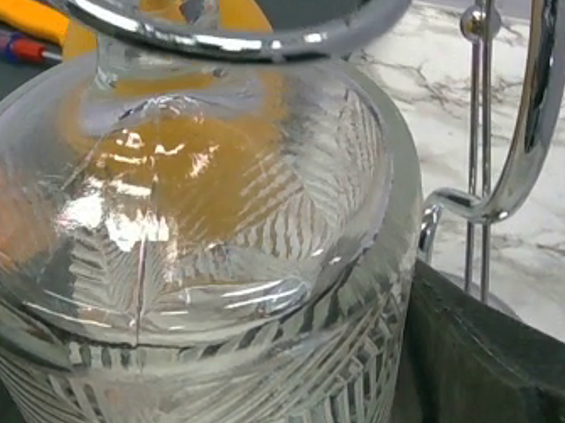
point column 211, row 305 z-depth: 0.075m.
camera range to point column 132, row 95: 0.086m.
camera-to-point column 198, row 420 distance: 0.081m.
